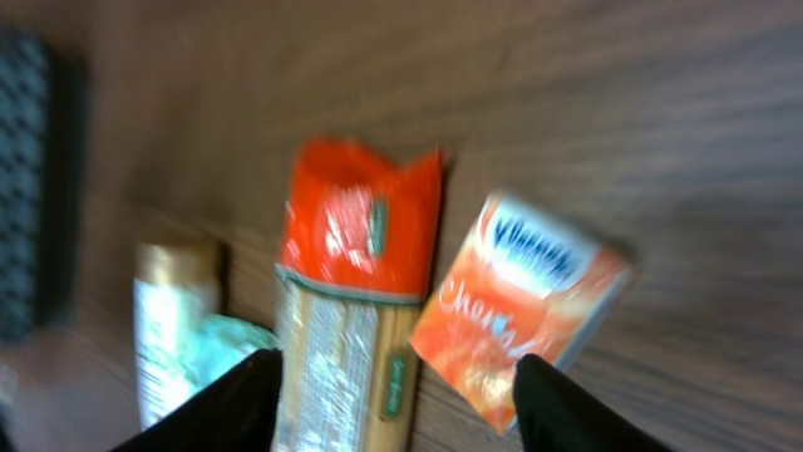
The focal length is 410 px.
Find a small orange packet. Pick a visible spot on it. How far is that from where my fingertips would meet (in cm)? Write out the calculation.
Where the fingertips would meet: at (396, 373), depth ≈ 9.5 cm
Small orange packet: at (531, 286), depth ≈ 13.3 cm
Forward = object depth - fingertip depth = 13.3 - 9.5 = 3.8 cm
Right of the fingertips ≈ 4.4 cm
Down from the fingertips ≈ -1.4 cm
Total distance = √(forward² + right² + down²) = √(3.8² + 4.4² + (-1.4)²) = 6.0 cm
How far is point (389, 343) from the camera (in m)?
0.175
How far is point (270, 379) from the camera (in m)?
0.090
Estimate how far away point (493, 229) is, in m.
0.141
